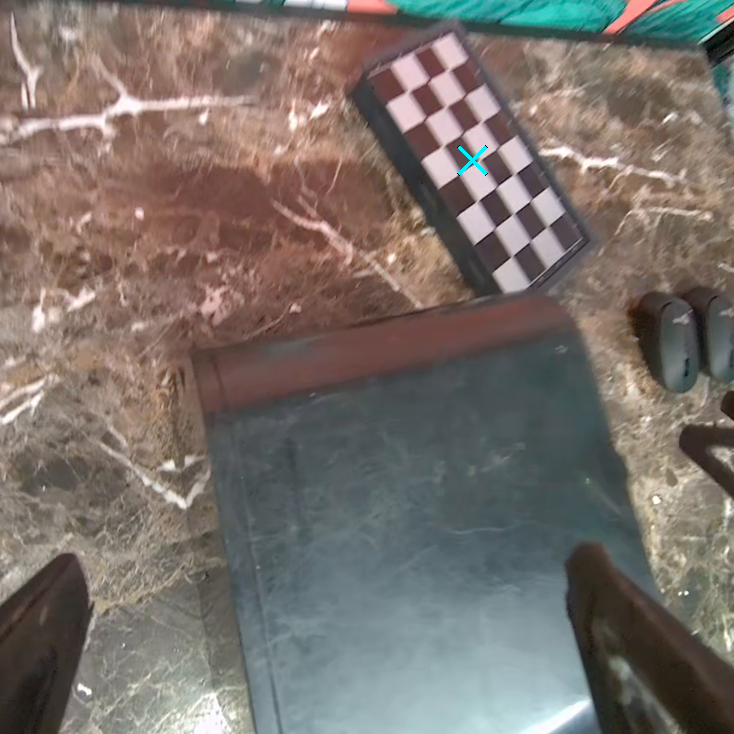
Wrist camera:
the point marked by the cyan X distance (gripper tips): 16.1 inches.
